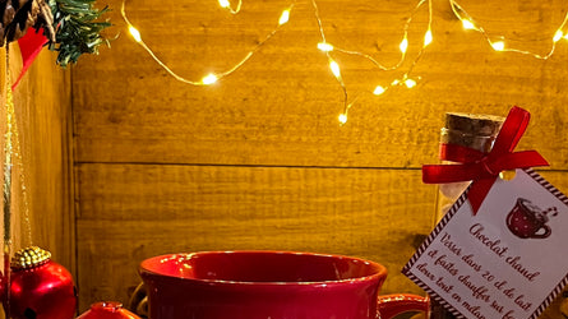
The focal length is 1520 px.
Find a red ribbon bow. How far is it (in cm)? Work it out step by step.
Position in the image: (486, 161)
Edge pixels: (425, 183), (529, 121)
Size in pixels = sqrt((529 - 425)**2 + (183 - 121)**2) = 121 px
Real size ~ 4.4 cm
Distance = focal length * real size / size in pixels = 1520 * 4.4 / 121 = 55.3 cm
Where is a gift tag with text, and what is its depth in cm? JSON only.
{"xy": [506, 255], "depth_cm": 55.7}
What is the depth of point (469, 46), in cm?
76.1
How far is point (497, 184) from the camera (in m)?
0.554
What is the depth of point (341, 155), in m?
0.774
